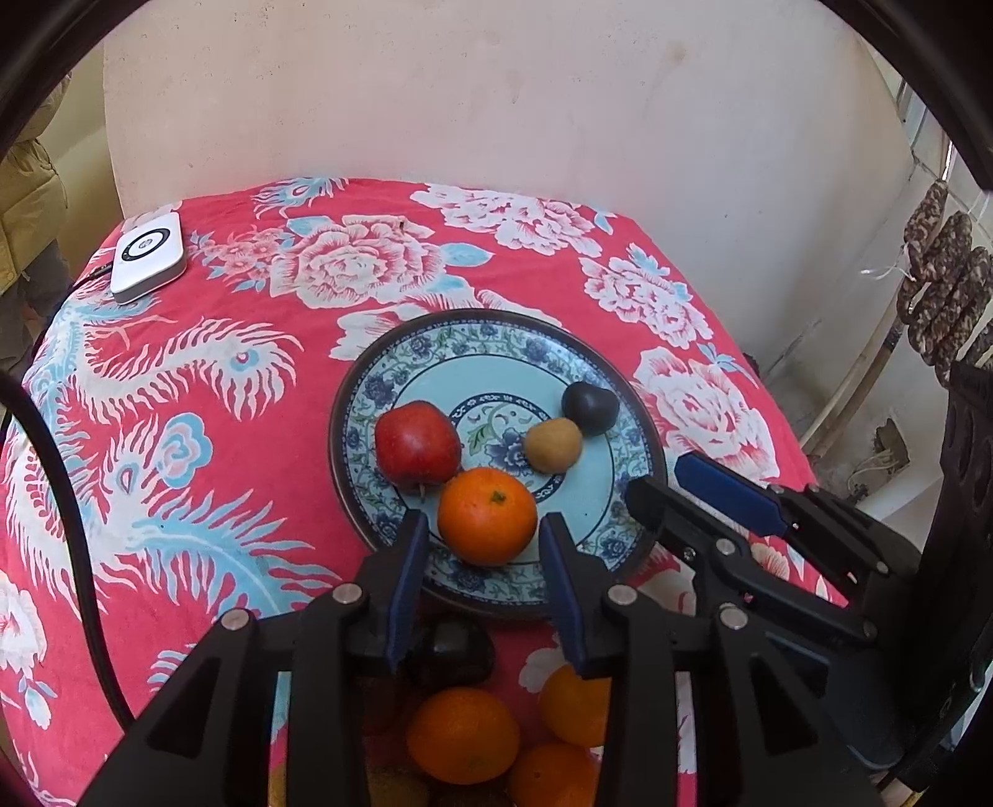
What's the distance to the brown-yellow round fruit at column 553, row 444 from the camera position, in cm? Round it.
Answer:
about 15 cm
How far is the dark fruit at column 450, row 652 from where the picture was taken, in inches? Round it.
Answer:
about 4 in
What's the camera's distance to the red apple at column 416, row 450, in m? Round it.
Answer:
about 0.13 m
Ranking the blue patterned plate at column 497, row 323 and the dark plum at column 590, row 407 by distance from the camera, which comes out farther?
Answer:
the blue patterned plate
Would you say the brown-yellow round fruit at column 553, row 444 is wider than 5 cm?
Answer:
no
